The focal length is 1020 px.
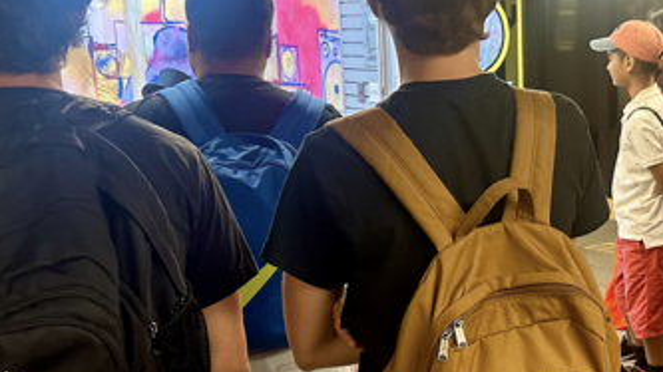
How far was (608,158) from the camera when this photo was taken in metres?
10.4

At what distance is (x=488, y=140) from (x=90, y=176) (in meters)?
0.55

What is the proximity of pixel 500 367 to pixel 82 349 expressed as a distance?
0.53 metres

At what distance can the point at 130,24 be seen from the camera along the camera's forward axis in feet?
24.0

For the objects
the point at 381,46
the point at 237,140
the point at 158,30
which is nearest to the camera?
the point at 237,140

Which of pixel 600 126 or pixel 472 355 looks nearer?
pixel 472 355

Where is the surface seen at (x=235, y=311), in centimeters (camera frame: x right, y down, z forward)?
(-15, 21, 170)

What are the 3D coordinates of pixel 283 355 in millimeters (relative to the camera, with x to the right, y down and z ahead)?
(-103, 375, 2268)

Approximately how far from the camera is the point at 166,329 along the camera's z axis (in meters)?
1.54

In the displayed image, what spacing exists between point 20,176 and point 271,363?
99 cm

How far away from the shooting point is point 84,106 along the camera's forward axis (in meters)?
1.53

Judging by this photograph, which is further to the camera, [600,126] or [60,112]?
[600,126]

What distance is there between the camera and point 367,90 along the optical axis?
247 inches

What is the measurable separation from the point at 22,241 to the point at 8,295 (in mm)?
71

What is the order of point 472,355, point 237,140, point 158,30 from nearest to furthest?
point 472,355, point 237,140, point 158,30

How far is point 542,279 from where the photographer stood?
134 centimetres

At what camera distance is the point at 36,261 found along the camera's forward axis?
1353mm

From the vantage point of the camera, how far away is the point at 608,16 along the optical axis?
392 inches

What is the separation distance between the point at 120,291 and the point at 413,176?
1.39 ft

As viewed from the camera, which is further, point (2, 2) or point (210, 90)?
point (210, 90)

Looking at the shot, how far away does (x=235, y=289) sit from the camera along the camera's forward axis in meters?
1.67

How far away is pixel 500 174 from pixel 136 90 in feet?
20.6

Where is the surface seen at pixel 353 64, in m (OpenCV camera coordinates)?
(0.14, -0.74, 6.30)
